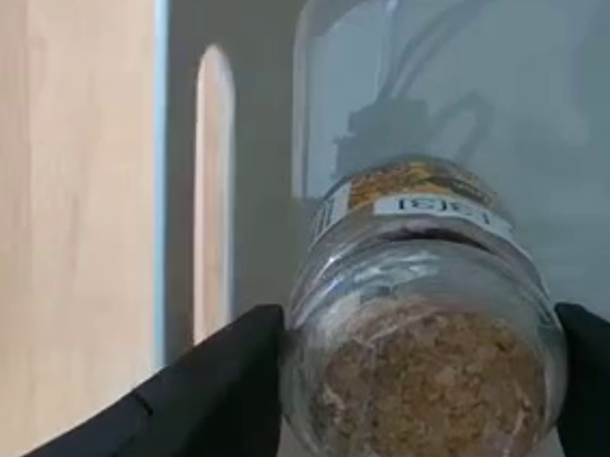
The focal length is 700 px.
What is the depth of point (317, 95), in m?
0.175
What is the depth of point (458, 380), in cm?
8.5
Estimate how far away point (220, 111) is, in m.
0.177
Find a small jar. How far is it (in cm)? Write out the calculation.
Location: (425, 358)
Edges: (287, 318), (563, 348)
Apparent size = √((563 − 287)² + (348 − 318)²) = 278 px
Real size ≈ 3.6 cm
Depth = focal length × real size / apparent size = 700 × 3.6 / 278 = 9.1 cm
